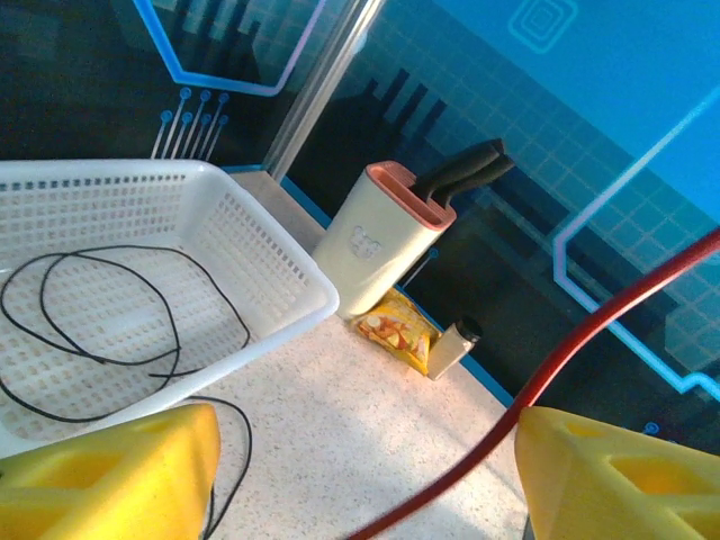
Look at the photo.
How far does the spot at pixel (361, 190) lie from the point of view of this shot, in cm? 58.1 cm
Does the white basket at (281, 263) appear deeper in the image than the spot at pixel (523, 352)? nope
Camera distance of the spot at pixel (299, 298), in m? 0.527 m
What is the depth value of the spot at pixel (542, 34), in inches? 24.9 in
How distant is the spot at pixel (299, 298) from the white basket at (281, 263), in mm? 49 mm
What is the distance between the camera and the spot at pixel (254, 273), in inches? 21.7 in
